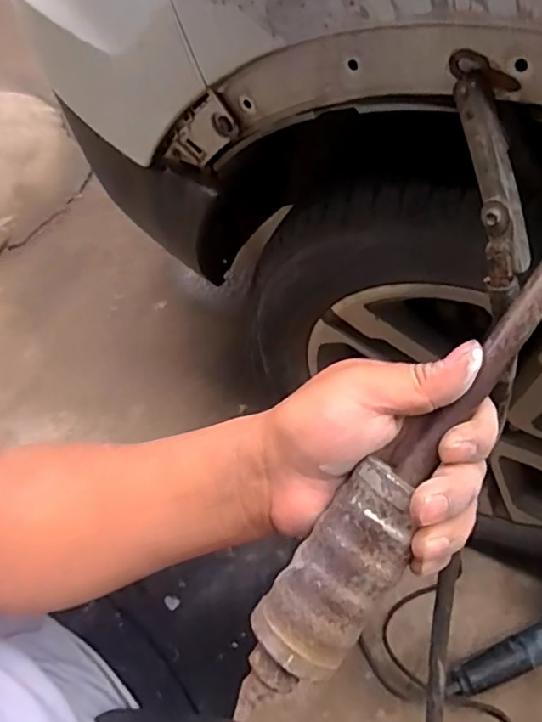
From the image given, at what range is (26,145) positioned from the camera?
1643mm

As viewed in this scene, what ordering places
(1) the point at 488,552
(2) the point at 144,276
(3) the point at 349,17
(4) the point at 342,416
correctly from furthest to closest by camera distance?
(2) the point at 144,276 → (1) the point at 488,552 → (3) the point at 349,17 → (4) the point at 342,416

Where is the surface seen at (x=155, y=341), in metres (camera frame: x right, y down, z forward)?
(-0.252, -0.044, 1.326)

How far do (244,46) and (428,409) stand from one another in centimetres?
36.0

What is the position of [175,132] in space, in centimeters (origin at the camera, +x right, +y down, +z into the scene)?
(-9.9, -24.3, 63.1)

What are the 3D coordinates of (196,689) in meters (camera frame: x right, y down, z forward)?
(-0.062, 0.281, 0.518)

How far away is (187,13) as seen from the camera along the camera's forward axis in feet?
1.658

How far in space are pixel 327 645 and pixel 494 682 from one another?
78.7 cm

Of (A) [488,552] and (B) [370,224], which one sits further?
(A) [488,552]

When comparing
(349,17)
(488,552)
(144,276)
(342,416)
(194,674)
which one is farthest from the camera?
(144,276)

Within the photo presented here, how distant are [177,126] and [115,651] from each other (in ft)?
1.632

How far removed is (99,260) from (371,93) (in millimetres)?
1110

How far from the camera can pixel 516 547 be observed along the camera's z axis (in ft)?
3.155

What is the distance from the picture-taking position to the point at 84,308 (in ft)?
4.613

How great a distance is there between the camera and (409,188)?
0.567 meters

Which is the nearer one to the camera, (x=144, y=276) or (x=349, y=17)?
(x=349, y=17)

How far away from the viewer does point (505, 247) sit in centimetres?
43.9

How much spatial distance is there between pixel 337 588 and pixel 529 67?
35.6 cm

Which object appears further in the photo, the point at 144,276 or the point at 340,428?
the point at 144,276

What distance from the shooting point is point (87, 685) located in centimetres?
45.4

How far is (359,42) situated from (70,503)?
37.8 centimetres

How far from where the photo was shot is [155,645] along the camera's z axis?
50.7cm

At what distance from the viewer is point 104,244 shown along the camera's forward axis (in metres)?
1.488
